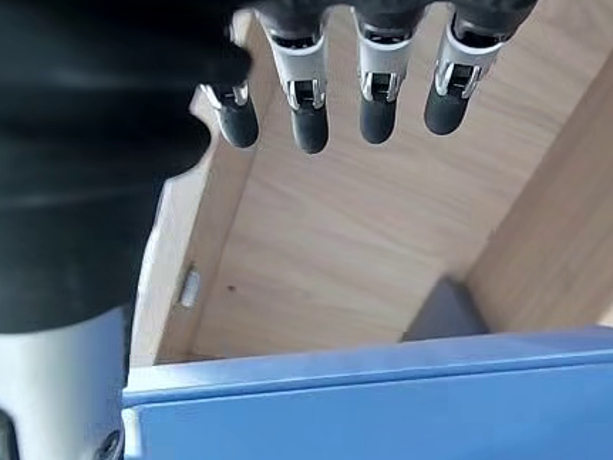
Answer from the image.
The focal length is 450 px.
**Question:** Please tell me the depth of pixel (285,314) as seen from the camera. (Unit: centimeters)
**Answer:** 72.4 centimeters

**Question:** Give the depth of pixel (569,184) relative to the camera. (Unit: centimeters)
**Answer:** 52.9 centimeters

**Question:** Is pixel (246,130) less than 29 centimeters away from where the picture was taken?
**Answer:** Yes

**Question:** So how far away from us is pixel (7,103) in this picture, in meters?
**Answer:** 0.045 meters

